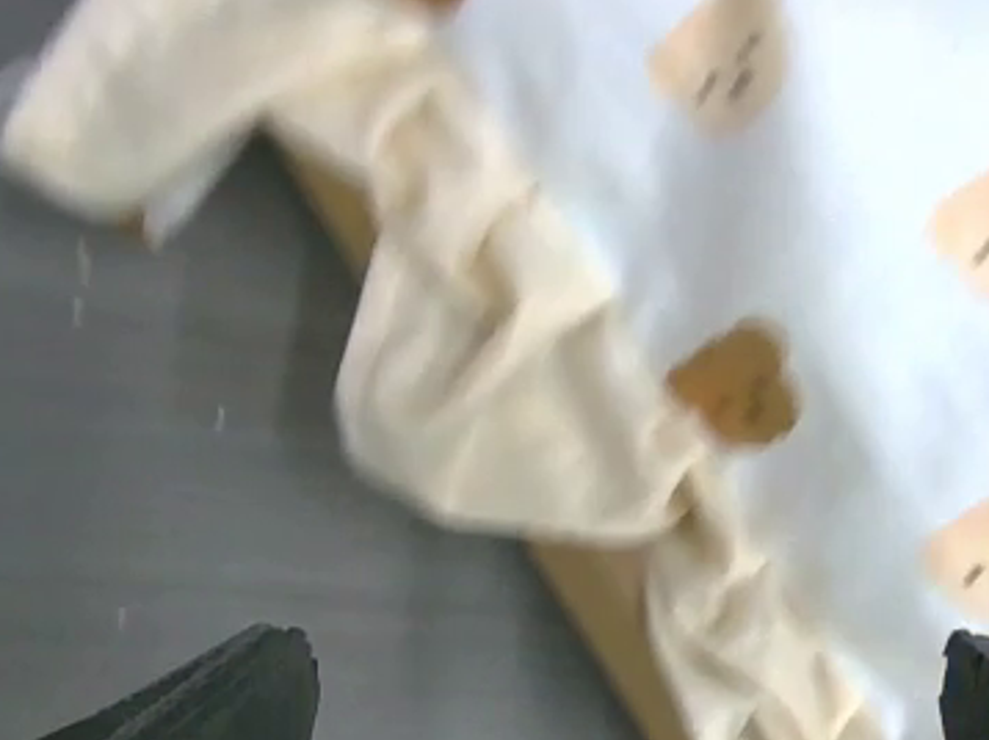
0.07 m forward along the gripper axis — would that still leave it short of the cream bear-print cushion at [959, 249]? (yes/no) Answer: Yes
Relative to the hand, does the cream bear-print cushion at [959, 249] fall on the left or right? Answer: Right, as far as I can tell.
